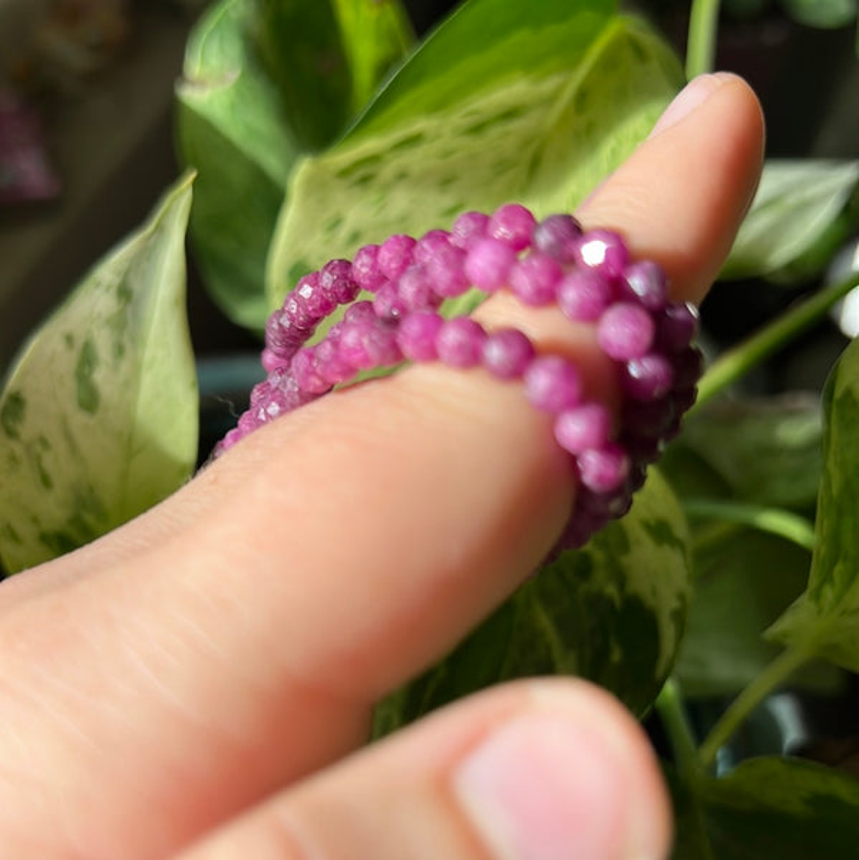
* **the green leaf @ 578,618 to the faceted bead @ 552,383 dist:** 5.2 cm
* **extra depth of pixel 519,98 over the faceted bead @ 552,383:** 4.8 cm
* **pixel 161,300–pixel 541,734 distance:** 7.3 cm
